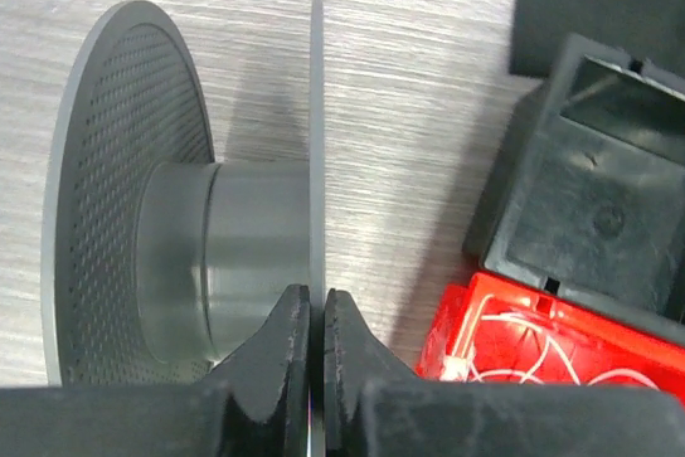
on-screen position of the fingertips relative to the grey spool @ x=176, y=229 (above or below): below
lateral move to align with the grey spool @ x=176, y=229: 0.047 m left
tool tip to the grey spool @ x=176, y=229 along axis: 0.039 m
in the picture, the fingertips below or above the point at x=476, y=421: above
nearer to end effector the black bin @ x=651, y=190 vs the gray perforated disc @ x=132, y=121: the gray perforated disc
